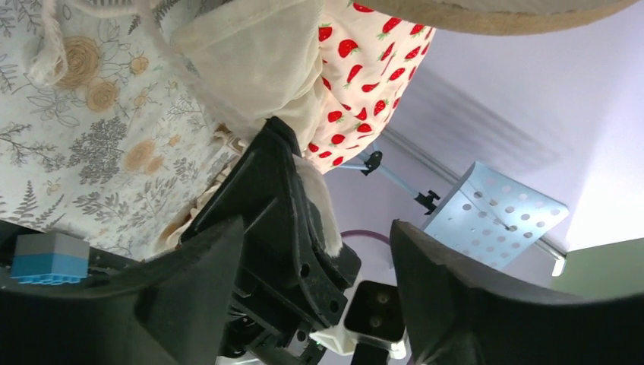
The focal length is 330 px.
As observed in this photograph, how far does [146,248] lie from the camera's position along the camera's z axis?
0.539 metres

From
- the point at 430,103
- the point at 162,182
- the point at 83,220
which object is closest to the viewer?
the point at 83,220

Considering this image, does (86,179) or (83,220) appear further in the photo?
(83,220)

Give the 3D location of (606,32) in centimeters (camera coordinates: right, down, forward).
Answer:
(45.3, -24.6, 51.8)

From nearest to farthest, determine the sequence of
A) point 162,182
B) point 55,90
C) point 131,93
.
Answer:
point 55,90
point 131,93
point 162,182

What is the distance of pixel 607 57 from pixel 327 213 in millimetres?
639

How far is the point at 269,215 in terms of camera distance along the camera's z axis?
6.50 inches

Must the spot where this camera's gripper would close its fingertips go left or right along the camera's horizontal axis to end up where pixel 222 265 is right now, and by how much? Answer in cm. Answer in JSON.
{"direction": "left", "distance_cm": 3.4}

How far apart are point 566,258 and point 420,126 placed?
0.625m

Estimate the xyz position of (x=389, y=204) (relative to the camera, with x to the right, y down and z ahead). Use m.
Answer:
(0.201, 0.055, 0.989)

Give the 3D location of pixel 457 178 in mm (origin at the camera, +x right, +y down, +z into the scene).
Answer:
(430, -25, 1044)

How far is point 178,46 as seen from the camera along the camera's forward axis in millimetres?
166

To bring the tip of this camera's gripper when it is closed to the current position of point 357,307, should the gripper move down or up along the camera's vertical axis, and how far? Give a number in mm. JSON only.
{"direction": "down", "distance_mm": 66}

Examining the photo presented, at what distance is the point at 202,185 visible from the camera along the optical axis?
22.99 inches

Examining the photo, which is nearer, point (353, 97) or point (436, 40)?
point (353, 97)

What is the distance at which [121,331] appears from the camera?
59mm

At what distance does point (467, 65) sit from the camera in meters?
0.709

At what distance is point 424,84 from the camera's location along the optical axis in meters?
0.822

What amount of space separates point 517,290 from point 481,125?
85.8 centimetres

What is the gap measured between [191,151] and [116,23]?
0.806ft

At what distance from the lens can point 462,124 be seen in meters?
0.859

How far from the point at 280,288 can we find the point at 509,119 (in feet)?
2.512

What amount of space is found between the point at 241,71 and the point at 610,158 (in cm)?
83.2

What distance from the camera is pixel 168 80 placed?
12.50 inches

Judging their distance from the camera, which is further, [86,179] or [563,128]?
[563,128]

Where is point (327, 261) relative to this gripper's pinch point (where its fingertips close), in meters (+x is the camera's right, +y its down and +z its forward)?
(0.005, 0.027, 0.046)

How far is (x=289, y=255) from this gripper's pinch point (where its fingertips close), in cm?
3.8
